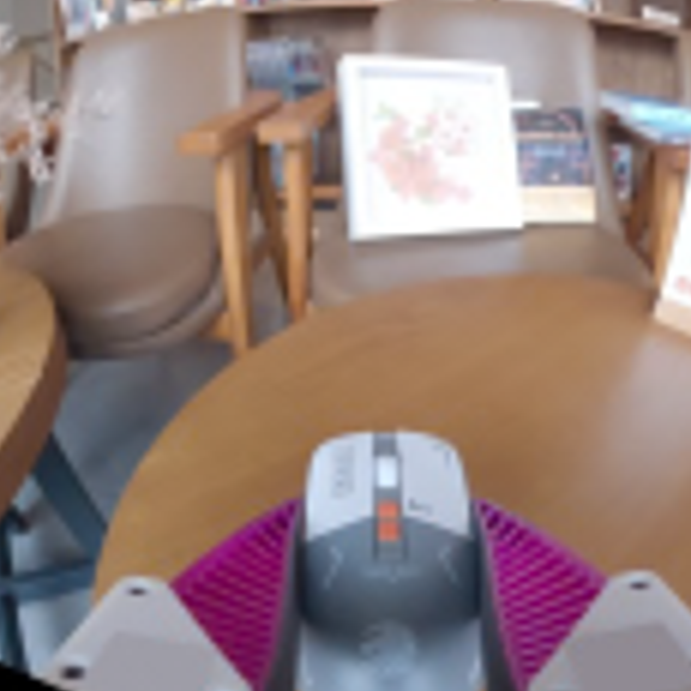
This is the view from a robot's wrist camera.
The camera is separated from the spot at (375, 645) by 119 millimeters.
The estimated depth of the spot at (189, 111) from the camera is 954 millimeters.
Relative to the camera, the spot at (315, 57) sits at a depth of 1643 millimeters.
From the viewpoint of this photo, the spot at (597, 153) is 840 millimeters away.
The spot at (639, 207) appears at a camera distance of 998 millimeters.
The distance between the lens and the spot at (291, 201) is 796 millimeters.
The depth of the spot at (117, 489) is 981 millimeters.
